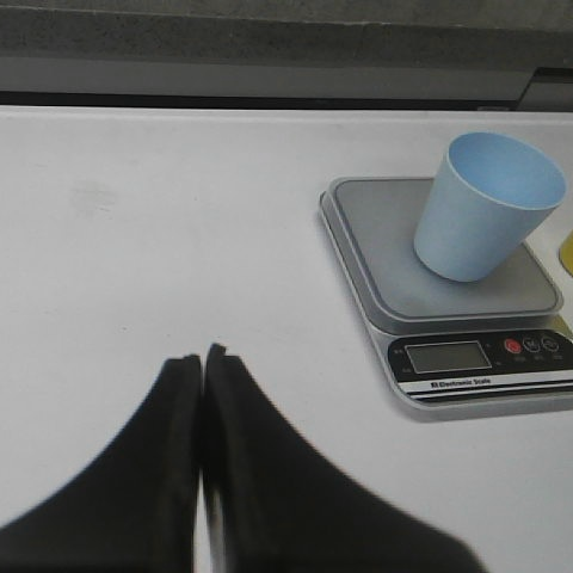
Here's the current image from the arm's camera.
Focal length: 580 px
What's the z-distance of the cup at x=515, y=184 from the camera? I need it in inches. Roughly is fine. 16
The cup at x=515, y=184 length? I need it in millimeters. 101
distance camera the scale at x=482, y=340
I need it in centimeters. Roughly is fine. 40
